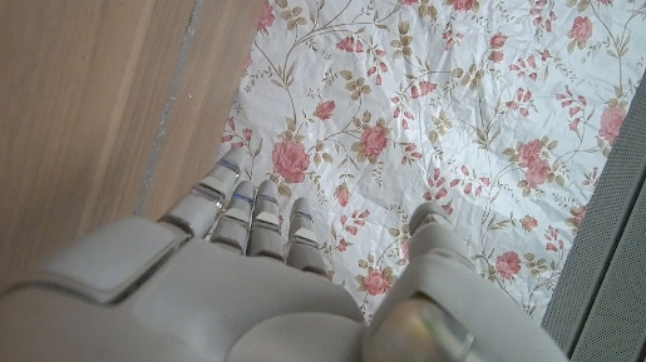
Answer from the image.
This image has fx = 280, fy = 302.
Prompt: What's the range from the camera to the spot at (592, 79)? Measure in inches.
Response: 26.2 inches

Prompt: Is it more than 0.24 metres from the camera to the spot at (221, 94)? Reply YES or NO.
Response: YES

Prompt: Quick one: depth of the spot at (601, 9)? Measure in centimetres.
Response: 65.7 centimetres

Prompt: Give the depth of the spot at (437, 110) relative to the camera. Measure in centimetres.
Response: 61.9 centimetres

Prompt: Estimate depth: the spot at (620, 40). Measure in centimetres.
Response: 66.8 centimetres

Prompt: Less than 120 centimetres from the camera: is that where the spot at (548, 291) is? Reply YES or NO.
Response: YES

